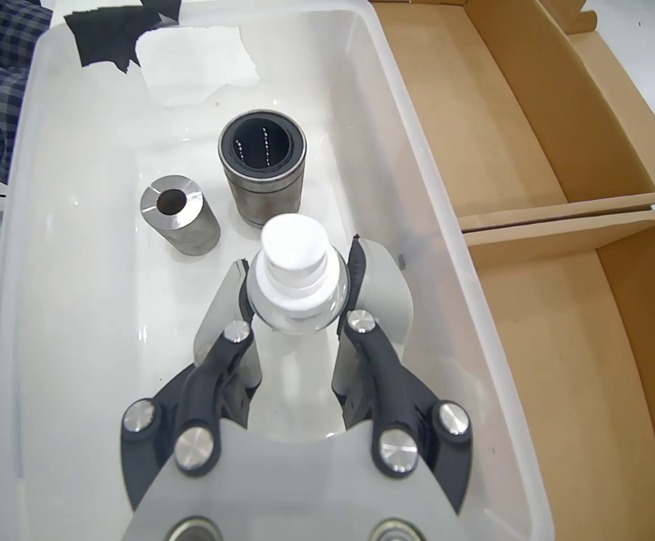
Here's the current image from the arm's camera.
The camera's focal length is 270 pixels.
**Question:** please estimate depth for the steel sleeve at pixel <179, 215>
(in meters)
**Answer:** Looks like 0.154 meters.

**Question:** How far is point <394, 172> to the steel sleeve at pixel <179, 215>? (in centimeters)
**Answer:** Roughly 12.8 centimeters in a straight line.

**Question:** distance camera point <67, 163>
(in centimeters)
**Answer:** Point <67, 163> sits about 13.6 centimeters away.

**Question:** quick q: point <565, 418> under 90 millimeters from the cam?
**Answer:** No.

